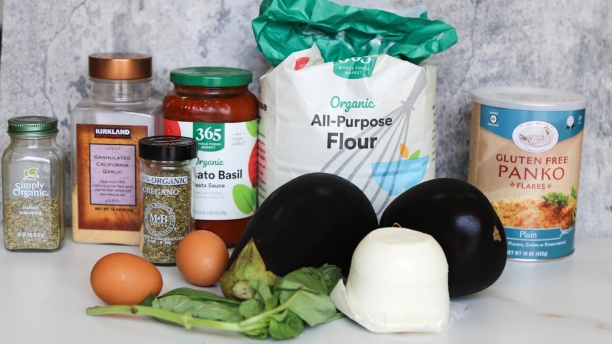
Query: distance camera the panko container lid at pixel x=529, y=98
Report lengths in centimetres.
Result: approx. 97.2 centimetres
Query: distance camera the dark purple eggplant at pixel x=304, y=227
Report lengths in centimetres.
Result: approx. 87.3 centimetres
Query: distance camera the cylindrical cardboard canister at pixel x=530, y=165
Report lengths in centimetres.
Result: approx. 95.5 centimetres
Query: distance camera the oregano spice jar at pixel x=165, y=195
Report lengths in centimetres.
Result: approx. 93.1 centimetres
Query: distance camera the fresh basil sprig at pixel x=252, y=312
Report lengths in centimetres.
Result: approx. 81.2 centimetres
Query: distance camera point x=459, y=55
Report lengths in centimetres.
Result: approx. 103.9 centimetres
